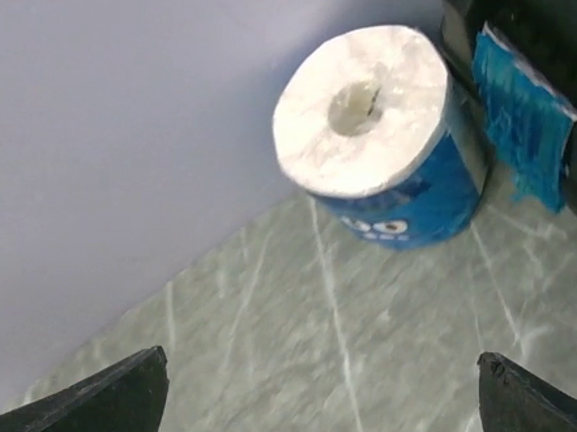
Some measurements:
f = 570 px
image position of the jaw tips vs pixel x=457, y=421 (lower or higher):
higher
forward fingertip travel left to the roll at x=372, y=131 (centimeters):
18.8
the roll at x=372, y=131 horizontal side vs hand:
right
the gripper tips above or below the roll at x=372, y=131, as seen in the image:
below
